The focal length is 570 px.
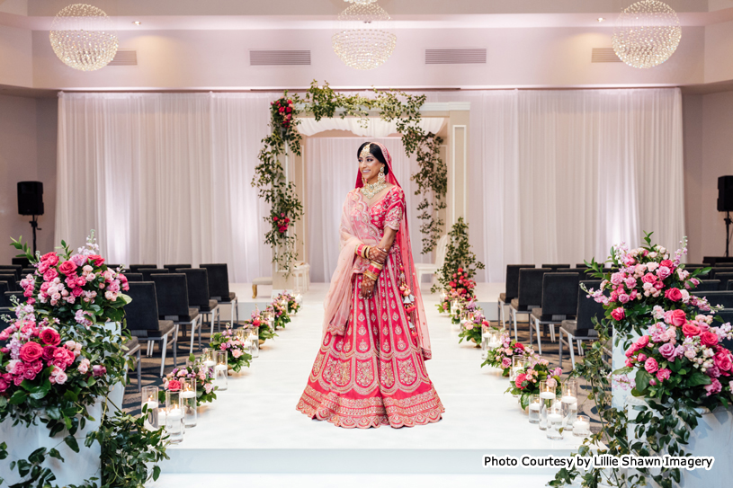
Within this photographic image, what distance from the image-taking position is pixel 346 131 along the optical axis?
9.88m

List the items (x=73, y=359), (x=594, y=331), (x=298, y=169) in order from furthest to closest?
(x=298, y=169), (x=594, y=331), (x=73, y=359)

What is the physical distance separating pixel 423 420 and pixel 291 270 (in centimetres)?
520

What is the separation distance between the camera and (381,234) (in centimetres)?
322

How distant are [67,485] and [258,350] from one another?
2.88 meters

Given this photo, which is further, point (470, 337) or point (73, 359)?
point (470, 337)

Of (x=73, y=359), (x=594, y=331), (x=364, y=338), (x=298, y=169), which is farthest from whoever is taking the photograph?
(x=298, y=169)

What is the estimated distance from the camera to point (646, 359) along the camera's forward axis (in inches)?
86.2

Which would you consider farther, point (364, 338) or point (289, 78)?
point (289, 78)

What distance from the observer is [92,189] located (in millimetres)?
10391

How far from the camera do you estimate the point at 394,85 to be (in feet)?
31.8

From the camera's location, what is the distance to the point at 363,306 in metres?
3.16

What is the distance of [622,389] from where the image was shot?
2.54 meters

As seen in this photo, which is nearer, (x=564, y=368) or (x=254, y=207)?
(x=564, y=368)

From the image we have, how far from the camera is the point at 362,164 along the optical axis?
3.20 meters

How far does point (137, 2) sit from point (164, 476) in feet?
26.9

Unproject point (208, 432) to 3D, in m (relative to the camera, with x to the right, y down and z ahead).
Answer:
(-0.86, 1.02, 3.06)

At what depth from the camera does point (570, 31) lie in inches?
377

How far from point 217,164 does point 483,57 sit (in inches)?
201

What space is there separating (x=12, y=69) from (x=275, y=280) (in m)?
5.80

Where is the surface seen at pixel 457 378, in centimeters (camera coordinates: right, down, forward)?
(67, 99, 415)

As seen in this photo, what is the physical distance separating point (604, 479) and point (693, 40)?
925cm

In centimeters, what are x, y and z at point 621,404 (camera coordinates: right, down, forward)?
(116, 73, 258)
